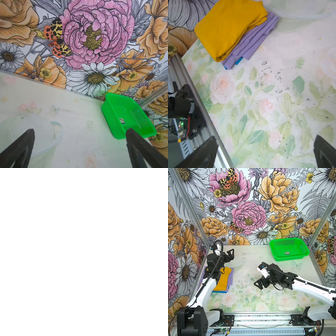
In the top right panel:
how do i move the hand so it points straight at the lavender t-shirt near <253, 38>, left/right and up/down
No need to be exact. Adjust 3cm left and 7cm up.
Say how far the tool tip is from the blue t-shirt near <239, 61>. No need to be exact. That's about 29cm.
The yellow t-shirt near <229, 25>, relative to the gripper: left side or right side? The answer is left.
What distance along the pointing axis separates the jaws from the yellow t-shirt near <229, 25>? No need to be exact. Close to 27cm.
